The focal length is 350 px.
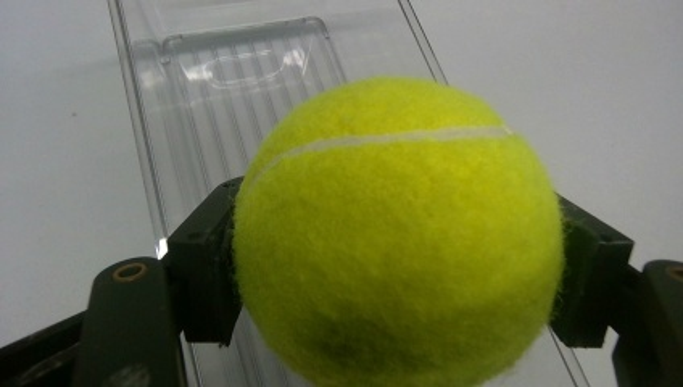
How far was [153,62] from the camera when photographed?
193 millimetres

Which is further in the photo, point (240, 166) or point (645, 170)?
point (645, 170)

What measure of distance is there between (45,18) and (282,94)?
137mm

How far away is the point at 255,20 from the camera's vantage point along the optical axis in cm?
21.1

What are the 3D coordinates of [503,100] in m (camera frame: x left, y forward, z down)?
(-0.103, 0.223, -0.059)

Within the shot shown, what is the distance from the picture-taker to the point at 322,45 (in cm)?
21.3

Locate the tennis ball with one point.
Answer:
[398, 234]

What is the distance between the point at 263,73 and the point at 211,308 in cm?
15.8

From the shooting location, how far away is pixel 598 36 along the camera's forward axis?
0.256 meters

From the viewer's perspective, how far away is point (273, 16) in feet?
0.702

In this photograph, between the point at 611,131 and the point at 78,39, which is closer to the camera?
the point at 78,39

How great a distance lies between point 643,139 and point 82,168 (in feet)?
1.103

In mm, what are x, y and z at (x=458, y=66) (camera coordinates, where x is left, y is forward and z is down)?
(-75, 225, -82)

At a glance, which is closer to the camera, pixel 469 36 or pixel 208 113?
pixel 208 113

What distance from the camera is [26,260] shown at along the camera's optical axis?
156 millimetres

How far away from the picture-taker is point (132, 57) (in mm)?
192

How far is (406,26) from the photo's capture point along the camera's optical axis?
0.751 ft
